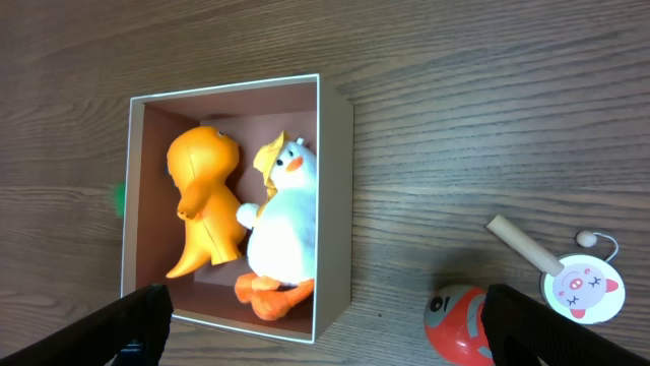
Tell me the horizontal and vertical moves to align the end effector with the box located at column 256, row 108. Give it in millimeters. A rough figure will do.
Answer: Just 67mm to the left and 2mm up.
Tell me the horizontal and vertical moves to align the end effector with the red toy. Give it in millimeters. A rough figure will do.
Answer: Just 93mm to the right and 105mm down.
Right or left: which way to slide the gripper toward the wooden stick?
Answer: The answer is right.
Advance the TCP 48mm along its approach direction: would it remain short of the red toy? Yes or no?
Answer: Yes
